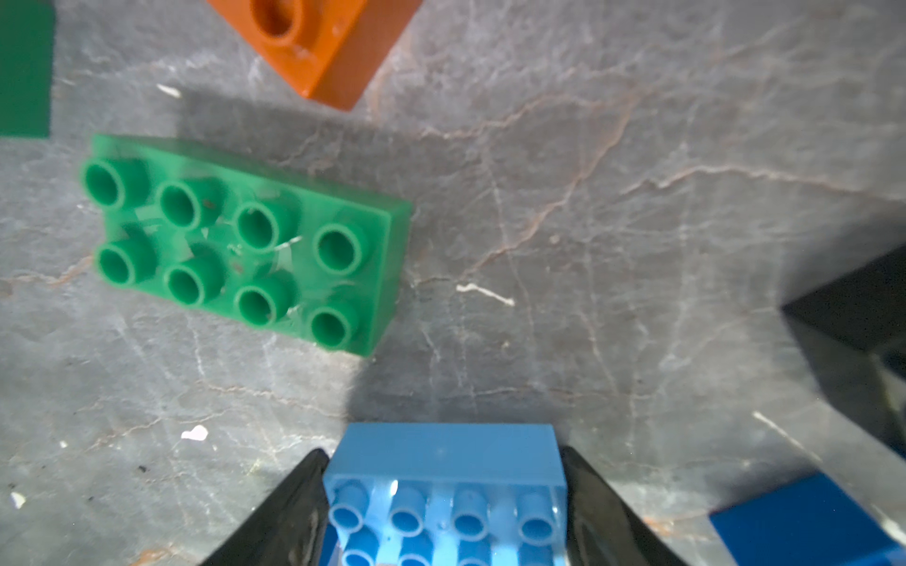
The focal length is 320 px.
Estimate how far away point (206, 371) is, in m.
0.105
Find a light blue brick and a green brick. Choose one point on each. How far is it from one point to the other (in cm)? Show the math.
Light blue brick: pixel (441, 494), depth ≈ 7.8 cm
Green brick: pixel (265, 246), depth ≈ 6.1 cm
Offset in the image plane ≈ 6.5 cm
Depth offset = 7.8 - 6.1 = 1.7 cm
Distance = √(offset in the image plane² + depth offset²) = √(6.5² + 1.7²) = 6.7 cm
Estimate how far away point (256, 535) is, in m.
0.063
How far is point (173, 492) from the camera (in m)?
0.127
